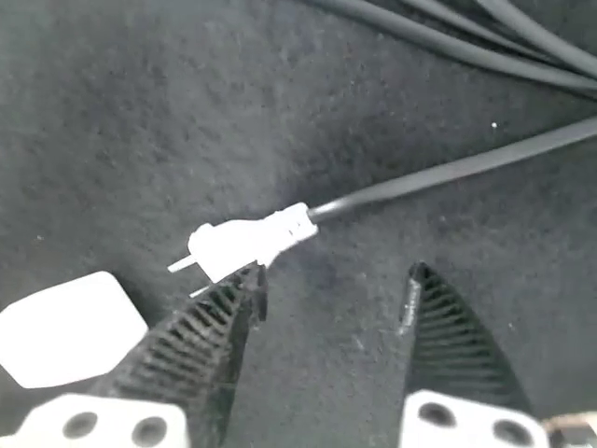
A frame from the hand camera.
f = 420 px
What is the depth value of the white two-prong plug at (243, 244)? 13.5 centimetres.
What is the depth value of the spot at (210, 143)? 12.5 centimetres.
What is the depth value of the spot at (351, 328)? 15.0 centimetres.
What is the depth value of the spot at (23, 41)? 11.6 centimetres.
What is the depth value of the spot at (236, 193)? 13.1 centimetres.
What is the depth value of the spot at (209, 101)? 12.0 centimetres.
